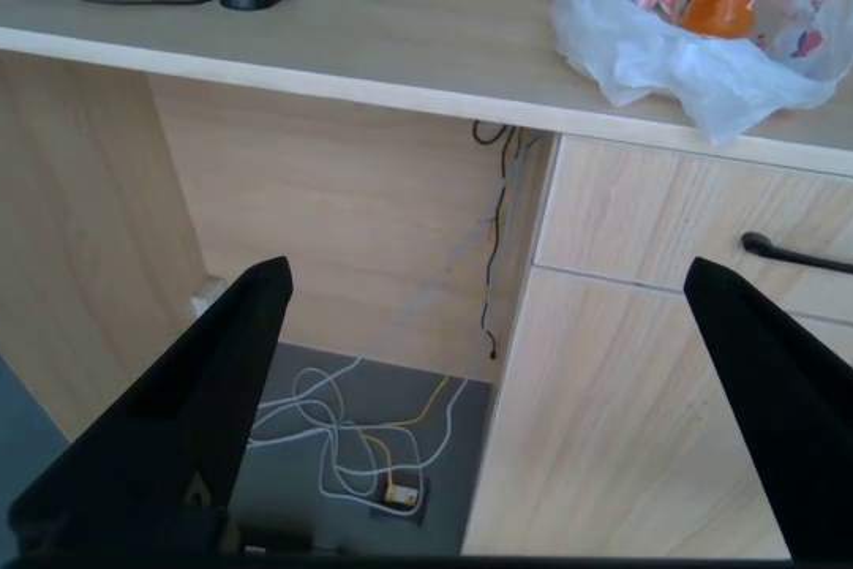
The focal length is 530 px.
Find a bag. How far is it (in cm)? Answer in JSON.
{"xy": [733, 79], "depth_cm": 35.7}
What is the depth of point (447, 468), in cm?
122.6
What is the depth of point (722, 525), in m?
0.748
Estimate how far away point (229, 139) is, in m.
1.046
